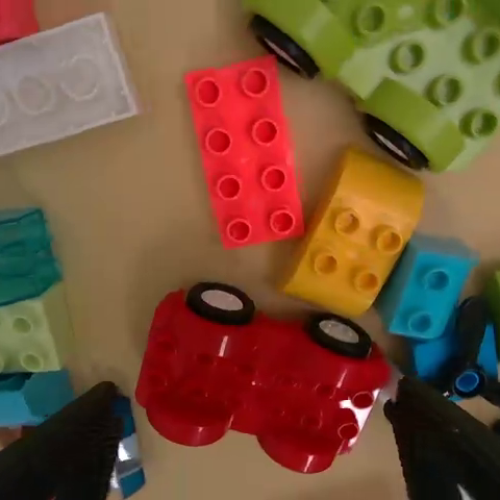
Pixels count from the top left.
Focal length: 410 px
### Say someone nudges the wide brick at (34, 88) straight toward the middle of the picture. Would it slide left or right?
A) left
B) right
B) right

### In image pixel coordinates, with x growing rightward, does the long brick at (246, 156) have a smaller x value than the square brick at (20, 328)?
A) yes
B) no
B) no

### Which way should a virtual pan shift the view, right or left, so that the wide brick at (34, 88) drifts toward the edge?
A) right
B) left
A) right

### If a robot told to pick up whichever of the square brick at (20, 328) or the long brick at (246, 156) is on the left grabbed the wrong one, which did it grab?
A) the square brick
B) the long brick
B) the long brick

